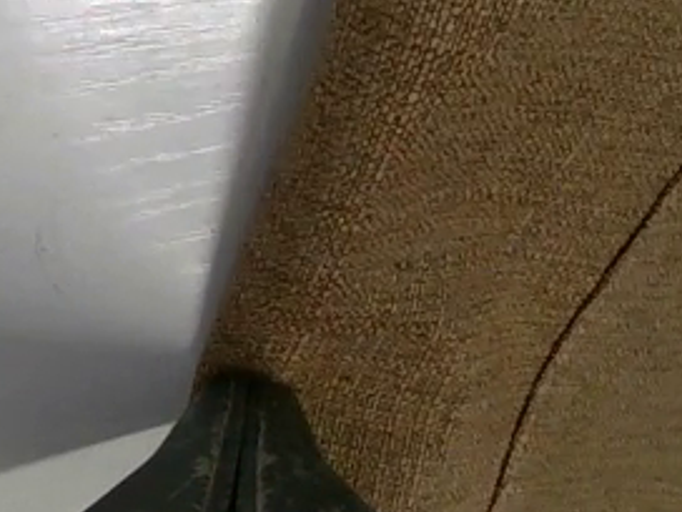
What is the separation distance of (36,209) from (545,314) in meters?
0.089

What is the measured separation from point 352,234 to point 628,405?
0.085 metres

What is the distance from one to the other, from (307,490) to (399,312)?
5.7 centimetres

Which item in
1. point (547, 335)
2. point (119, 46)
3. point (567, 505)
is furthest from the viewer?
point (567, 505)

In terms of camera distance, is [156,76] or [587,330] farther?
[587,330]

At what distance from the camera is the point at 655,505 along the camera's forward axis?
0.220 meters

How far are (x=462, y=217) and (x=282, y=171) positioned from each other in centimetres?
3.0

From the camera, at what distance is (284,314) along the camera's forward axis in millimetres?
141

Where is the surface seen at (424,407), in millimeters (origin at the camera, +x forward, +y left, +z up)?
(165, -14, -26)

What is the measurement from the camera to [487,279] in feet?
0.511

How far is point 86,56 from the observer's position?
10.8cm

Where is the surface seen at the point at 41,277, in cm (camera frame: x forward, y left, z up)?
(12.1, 3.8, -0.3)

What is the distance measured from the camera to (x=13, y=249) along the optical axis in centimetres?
11.7

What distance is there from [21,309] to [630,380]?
4.63 inches

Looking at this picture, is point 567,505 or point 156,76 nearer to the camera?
point 156,76

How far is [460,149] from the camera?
0.138 m

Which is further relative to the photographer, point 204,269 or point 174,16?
point 204,269

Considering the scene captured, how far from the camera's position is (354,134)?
5.06 inches

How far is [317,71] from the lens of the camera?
124 millimetres

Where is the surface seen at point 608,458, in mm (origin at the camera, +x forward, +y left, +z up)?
(201, -54, -41)

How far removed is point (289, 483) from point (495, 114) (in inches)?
2.49

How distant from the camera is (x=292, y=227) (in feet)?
0.439

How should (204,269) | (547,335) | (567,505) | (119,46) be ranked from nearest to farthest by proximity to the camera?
(119,46)
(204,269)
(547,335)
(567,505)
